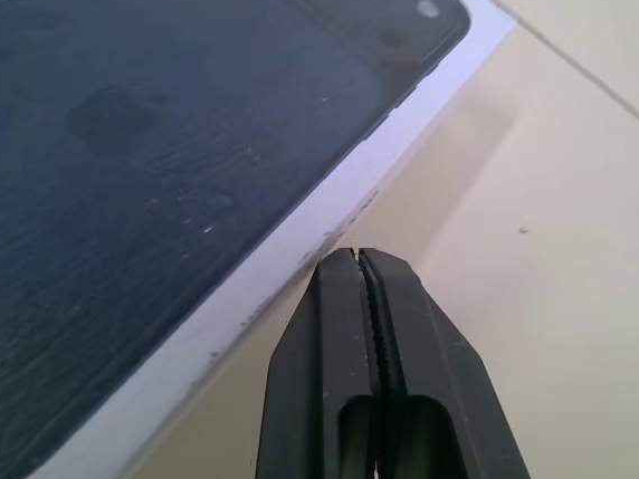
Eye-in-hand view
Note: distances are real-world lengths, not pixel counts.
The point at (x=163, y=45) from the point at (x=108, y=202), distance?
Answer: 41 mm
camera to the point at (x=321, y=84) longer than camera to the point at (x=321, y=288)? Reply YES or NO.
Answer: YES
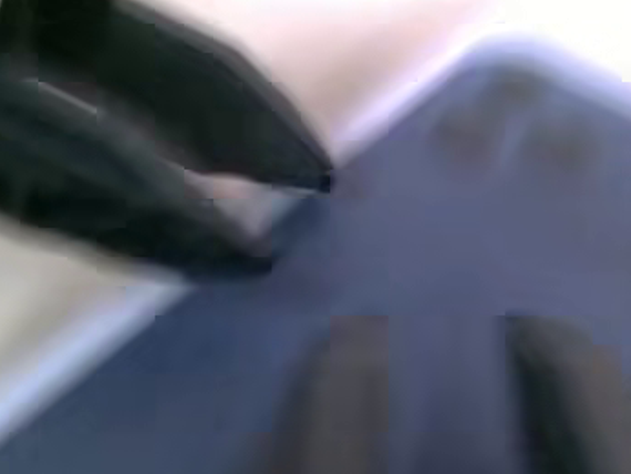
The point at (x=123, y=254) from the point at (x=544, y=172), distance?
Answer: 82 mm
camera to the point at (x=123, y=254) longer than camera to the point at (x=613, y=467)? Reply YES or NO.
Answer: YES
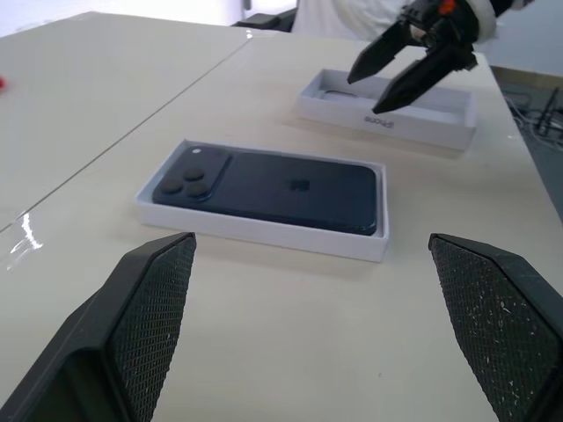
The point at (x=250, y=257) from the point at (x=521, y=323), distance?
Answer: 182 mm
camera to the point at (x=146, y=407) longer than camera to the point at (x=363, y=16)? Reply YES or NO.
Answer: NO
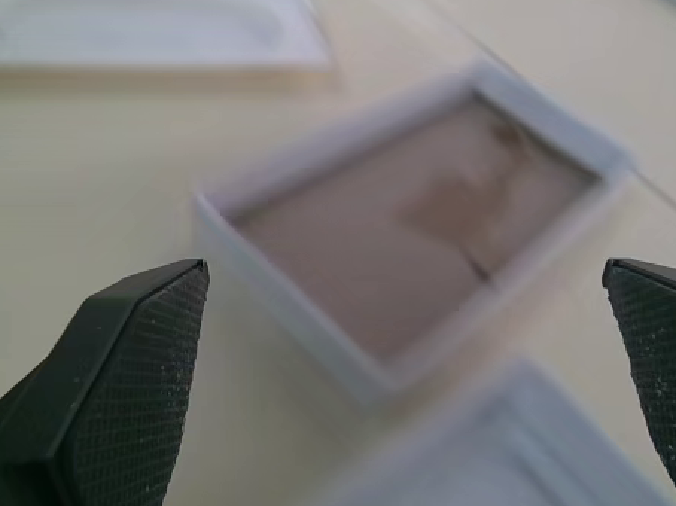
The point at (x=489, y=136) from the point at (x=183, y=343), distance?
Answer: 238 mm
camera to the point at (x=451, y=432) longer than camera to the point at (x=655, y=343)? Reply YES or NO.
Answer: YES
